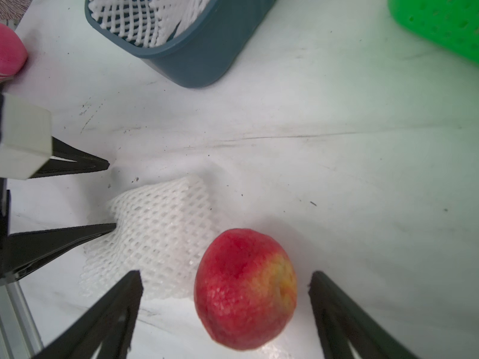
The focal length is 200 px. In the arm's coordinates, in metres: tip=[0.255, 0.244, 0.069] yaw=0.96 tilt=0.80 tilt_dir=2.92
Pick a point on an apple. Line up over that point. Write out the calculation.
Apple: pixel (244, 289)
Where the gripper would land: (228, 285)
Offset right in the picture ~ 0.007 m
Offset up in the picture ~ -0.001 m
Picture right, in the arm's axes = (cos(yaw), sin(yaw)) = (cos(0.96), sin(0.96)) = (0.574, 0.819)
Picture up, in the arm's axes = (-sin(yaw), cos(yaw)) = (-0.819, 0.574)
Move = offset right * picture right + offset up * picture up = 0.007 * (0.574, 0.819) + (-0.001) * (-0.819, 0.574) = (0.005, 0.005) m
New position = tip + move = (0.255, 0.244) + (0.005, 0.005) = (0.260, 0.249) m
Length of the move = sqrt(0.005**2 + 0.005**2) = 0.007 m
Lined up already (within 0.02 m)? 0.007 < 0.02, so yes
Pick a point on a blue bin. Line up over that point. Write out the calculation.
Blue bin: pixel (199, 59)
Where the gripper would land: (228, 285)
Offset right in the picture ~ -0.031 m
Offset up in the picture ~ 0.148 m
Picture right, in the arm's axes = (cos(yaw), sin(yaw)) = (cos(0.96), sin(0.96)) = (0.574, 0.819)
Picture up, in the arm's axes = (-sin(yaw), cos(yaw)) = (-0.819, 0.574)
Move = offset right * picture right + offset up * picture up = -0.031 * (0.574, 0.819) + 0.148 * (-0.819, 0.574) = (-0.139, 0.060) m
New position = tip + move = (0.255, 0.244) + (-0.139, 0.060) = (0.116, 0.304) m
Length of the move = sqrt((-0.139)**2 + 0.060**2) = 0.151 m
Lined up already (within 0.02 m)? 0.151 >= 0.02, so no
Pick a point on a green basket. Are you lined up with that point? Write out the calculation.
Green basket: pixel (457, 34)
Where the gripper would land: (228, 285)
Offset right in the picture ~ 0.129 m
Offset up in the picture ~ 0.128 m
Picture right, in the arm's axes = (cos(yaw), sin(yaw)) = (cos(0.96), sin(0.96)) = (0.574, 0.819)
Picture up, in the arm's axes = (-sin(yaw), cos(yaw)) = (-0.819, 0.574)
Move = offset right * picture right + offset up * picture up = 0.129 * (0.574, 0.819) + 0.128 * (-0.819, 0.574) = (-0.031, 0.179) m
New position = tip + move = (0.255, 0.244) + (-0.031, 0.179) = (0.224, 0.423) m
Length of the move = sqrt((-0.031)**2 + 0.179**2) = 0.182 m
Lined up (within 0.02 m)? 0.182 >= 0.02, so no
